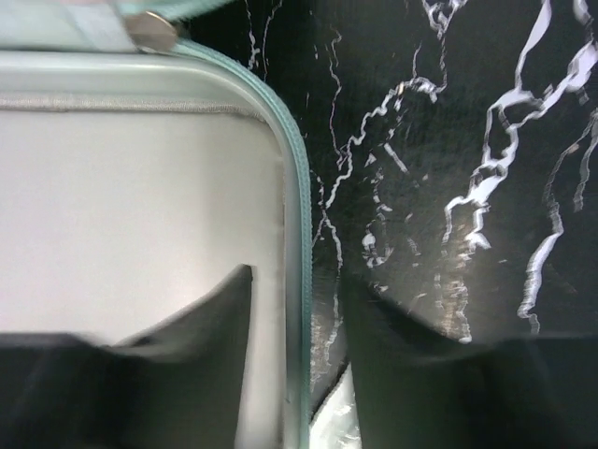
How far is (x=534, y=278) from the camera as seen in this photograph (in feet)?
0.646

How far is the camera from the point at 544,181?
18.6 cm

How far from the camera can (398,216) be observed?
0.625 ft

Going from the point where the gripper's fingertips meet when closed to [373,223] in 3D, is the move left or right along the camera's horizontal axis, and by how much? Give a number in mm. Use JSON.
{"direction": "right", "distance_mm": 39}

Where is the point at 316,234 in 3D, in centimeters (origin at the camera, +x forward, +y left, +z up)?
(19.3, -0.7, -0.3)

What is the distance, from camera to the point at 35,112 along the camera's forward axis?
0.173 metres

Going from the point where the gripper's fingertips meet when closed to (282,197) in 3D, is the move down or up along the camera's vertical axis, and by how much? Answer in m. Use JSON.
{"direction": "up", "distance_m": 0.035}

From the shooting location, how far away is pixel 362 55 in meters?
0.174

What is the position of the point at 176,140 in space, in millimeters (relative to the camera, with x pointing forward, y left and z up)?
(176, 61, 42)

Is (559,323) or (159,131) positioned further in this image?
(559,323)

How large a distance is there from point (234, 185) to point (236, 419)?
110mm

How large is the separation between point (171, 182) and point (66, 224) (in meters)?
0.060

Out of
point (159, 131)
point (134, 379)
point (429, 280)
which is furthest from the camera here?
point (429, 280)

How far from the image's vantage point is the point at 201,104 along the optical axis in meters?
0.170

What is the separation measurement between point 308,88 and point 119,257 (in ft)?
0.424

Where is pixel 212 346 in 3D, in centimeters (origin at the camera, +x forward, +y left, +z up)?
(7.4, 1.8, -2.4)

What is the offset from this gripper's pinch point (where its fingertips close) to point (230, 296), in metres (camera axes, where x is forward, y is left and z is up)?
(-0.042, 0.020, 0.000)

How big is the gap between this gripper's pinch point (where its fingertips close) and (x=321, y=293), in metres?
0.055

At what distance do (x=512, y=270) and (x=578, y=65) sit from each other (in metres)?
0.105

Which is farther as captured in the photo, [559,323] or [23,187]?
[559,323]

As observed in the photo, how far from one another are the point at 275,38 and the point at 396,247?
0.394 ft

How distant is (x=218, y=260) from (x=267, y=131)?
0.070 m

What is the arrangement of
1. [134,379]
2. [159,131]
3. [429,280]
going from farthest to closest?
[429,280]
[159,131]
[134,379]

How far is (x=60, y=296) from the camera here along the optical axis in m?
0.194

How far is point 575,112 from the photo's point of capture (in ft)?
0.586

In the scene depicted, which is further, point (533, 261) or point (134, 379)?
point (533, 261)

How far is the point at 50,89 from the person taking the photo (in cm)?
16.6
